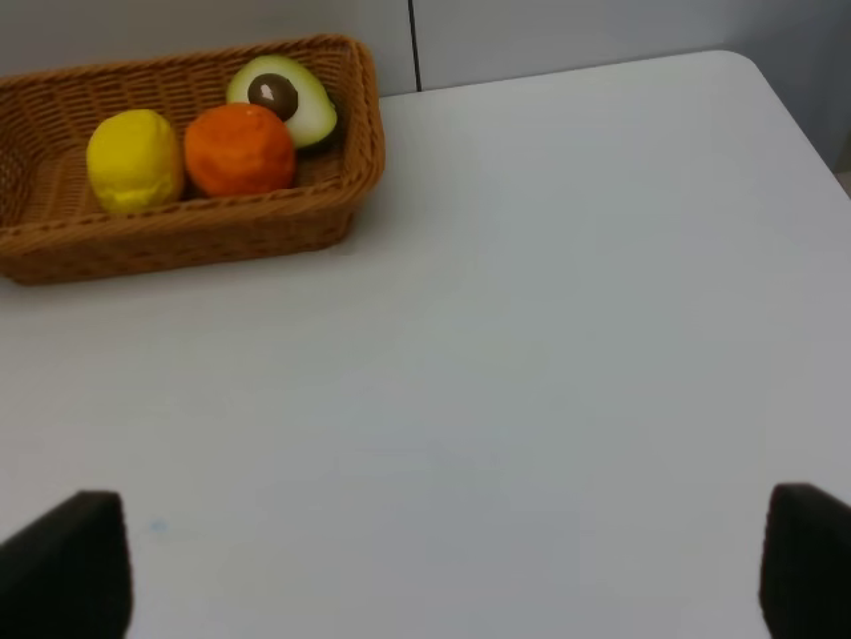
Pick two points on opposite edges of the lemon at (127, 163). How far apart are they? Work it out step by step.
Actual size ≈ 6.2 cm
Opposite edges: (87, 177), (179, 146)
Apparent size = √((179 - 87)² + (177 - 146)²) = 97 px
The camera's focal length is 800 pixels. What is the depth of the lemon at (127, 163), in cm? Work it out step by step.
Distance = focal length × actual size / apparent size = 800 × 6.2 / 97 = 51.1 cm
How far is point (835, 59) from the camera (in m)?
0.685
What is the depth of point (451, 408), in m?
0.454
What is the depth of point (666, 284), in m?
0.502
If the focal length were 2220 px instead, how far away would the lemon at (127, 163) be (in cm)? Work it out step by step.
Distance = focal length × actual size / apparent size = 2220 × 6.2 / 97 = 141.9 cm
